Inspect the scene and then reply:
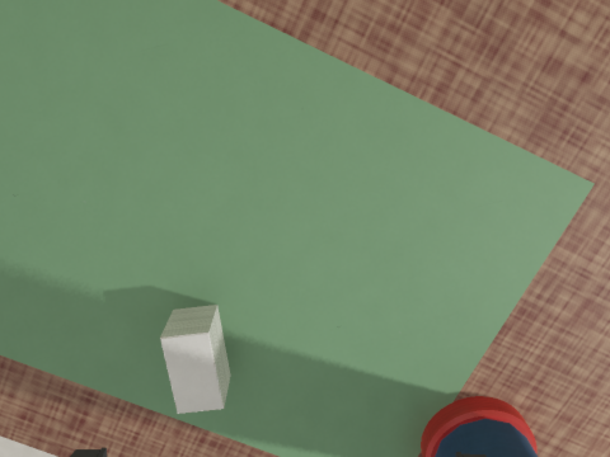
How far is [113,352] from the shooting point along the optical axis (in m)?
0.411

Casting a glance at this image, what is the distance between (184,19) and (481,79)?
197 millimetres

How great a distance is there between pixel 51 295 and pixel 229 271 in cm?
13.6

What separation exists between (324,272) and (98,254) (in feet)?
0.547

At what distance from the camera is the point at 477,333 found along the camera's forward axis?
0.411 metres

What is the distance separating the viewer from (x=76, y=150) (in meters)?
0.360

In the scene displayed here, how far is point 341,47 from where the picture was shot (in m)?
0.343

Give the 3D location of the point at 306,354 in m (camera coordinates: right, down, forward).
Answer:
(0.001, 0.100, 0.414)

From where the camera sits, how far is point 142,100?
0.350m

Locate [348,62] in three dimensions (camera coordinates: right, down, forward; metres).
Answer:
(0.029, -0.109, 0.346)

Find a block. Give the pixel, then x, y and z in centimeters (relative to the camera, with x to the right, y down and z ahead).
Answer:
[196, 358], at (-7.5, 9.0, 36.4)

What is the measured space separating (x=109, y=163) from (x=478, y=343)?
307mm

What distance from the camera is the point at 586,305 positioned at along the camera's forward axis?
0.405 m

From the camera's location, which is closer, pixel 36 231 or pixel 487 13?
pixel 487 13

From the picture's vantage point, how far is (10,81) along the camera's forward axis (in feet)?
1.132

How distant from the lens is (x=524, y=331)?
411 millimetres

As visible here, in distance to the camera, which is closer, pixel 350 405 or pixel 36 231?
pixel 36 231
